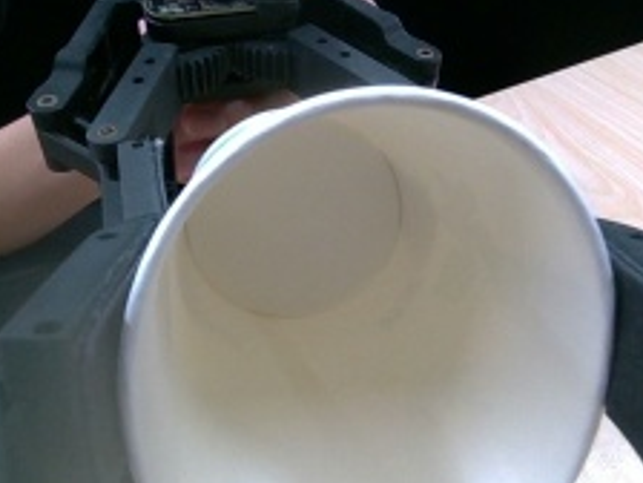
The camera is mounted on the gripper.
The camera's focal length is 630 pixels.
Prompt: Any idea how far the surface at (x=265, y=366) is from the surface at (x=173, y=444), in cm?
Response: Straight line: 4.2 centimetres.

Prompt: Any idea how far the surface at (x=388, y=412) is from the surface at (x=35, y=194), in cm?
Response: Straight line: 38.0 centimetres.

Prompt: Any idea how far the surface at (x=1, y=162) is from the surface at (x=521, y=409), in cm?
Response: Straight line: 41.3 centimetres.

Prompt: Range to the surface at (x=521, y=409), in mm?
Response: Depth: 95 millimetres.

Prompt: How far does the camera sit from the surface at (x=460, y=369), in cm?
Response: Approximately 10.8 centimetres.

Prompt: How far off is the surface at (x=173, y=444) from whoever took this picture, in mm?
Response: The camera is 82 millimetres from the surface at (x=173, y=444).

